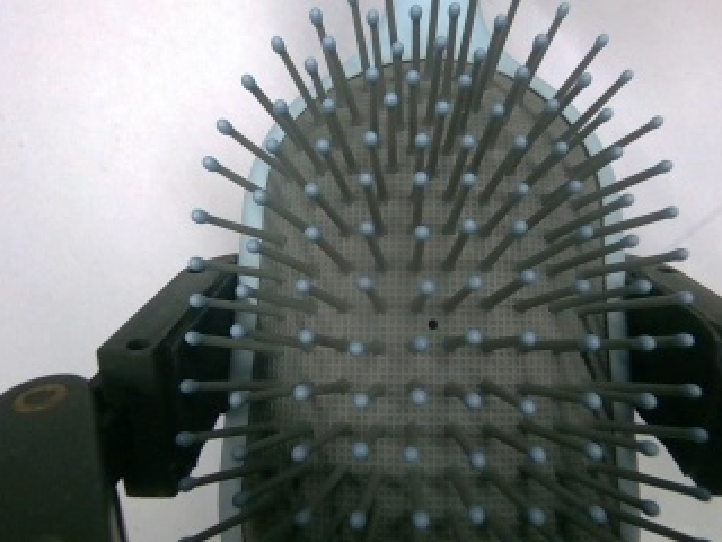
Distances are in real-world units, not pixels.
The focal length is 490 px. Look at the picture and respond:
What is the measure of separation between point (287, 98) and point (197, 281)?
0.099 meters

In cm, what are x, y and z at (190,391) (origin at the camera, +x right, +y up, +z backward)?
(-2.4, -1.7, -7.0)

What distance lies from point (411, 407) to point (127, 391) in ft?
0.134

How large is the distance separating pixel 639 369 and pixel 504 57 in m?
0.062

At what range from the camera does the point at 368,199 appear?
81 mm

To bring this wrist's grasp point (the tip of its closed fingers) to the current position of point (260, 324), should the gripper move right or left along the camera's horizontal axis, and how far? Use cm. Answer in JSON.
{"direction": "left", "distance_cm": 3.1}

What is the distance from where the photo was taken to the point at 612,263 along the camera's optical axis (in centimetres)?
8.7

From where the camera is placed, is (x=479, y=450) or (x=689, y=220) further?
(x=689, y=220)

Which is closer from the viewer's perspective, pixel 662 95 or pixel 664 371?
pixel 664 371

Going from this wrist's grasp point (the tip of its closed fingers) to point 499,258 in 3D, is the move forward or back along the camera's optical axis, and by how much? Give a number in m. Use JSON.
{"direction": "back", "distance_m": 0.031}

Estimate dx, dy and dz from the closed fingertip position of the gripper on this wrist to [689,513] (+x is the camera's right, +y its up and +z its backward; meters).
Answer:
(0.081, -0.063, -0.024)

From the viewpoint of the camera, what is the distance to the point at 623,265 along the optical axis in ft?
0.266

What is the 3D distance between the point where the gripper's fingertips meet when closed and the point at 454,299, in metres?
0.033

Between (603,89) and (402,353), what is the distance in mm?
131

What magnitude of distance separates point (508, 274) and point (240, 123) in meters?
0.113

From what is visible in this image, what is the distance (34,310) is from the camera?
15.5cm

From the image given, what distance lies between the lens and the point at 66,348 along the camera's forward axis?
0.500 ft

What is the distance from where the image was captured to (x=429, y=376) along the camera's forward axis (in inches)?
3.07

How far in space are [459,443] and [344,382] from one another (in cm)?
2.0

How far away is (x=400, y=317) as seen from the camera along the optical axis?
0.264 feet

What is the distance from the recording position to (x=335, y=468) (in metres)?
0.077

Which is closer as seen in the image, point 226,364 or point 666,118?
point 226,364

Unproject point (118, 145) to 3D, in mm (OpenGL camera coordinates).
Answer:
(-79, 41, -163)

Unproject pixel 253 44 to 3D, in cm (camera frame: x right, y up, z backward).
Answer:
(-3.6, 7.7, -16.7)

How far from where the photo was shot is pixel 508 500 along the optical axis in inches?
2.88
